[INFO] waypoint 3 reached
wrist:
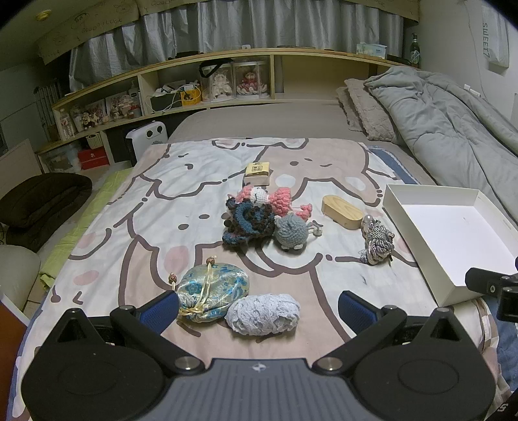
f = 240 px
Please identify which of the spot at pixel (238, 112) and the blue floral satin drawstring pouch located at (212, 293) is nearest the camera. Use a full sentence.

Depth-wise, of the spot at pixel (238, 112) and the blue floral satin drawstring pouch located at (212, 293), the nearer is the blue floral satin drawstring pouch located at (212, 293).

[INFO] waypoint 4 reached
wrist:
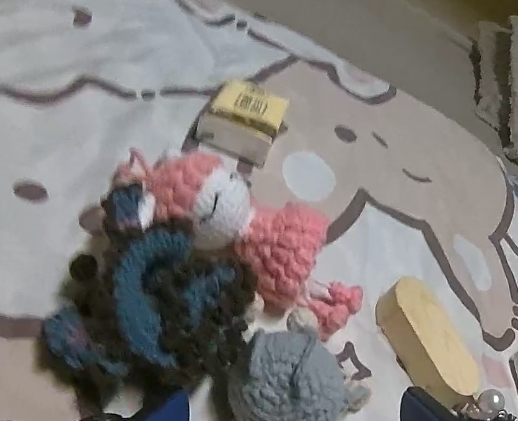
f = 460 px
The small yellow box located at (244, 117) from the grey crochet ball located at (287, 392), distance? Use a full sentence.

As the crow flies, the small yellow box located at (244, 117) to the grey crochet ball located at (287, 392) is 21.0 centimeters.

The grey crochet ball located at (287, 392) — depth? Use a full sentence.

The distance from the camera to the grey crochet ball located at (287, 392) comes out to 16.8 centimeters.

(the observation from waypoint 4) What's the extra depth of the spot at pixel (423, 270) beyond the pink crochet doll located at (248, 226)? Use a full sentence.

With the pink crochet doll located at (248, 226) set to zero depth, the spot at pixel (423, 270) sits at 8.8 centimeters.

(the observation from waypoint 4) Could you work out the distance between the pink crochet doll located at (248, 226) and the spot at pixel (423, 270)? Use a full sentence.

The 3D distance between the pink crochet doll located at (248, 226) and the spot at pixel (423, 270) comes to 16.1 centimeters.

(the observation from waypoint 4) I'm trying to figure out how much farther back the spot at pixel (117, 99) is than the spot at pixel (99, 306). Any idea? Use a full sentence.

How much farther the spot at pixel (117, 99) is than the spot at pixel (99, 306) from the camera: 16.4 centimeters.

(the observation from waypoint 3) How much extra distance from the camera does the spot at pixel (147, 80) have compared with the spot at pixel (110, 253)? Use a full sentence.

The extra depth of the spot at pixel (147, 80) over the spot at pixel (110, 253) is 66.0 centimeters.

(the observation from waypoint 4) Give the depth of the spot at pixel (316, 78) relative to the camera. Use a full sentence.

The spot at pixel (316, 78) sits 48.3 centimeters from the camera.

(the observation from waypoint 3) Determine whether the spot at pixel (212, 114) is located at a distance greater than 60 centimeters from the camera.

Yes

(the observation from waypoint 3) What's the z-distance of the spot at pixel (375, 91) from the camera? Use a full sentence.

The spot at pixel (375, 91) sits 76.4 centimeters from the camera.

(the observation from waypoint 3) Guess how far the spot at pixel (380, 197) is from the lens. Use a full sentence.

The depth at the spot at pixel (380, 197) is 47.7 centimeters.

